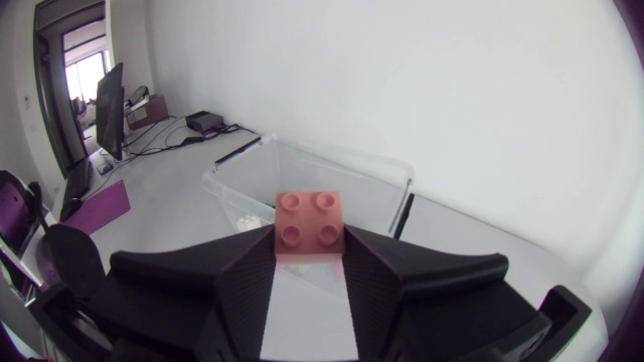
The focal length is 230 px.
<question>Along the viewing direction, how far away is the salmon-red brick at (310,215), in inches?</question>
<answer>4.2 in, roughly.</answer>
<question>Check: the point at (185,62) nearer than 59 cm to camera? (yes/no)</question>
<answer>No.</answer>
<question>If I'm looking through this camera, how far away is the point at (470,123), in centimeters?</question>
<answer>Around 39.3 cm.</answer>
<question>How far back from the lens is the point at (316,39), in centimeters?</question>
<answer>55.4 cm or so.</answer>
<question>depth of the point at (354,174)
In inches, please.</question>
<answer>Maybe 15.0 in.</answer>
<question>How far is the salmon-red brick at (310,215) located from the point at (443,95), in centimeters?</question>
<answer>The distance is about 44.9 cm.</answer>
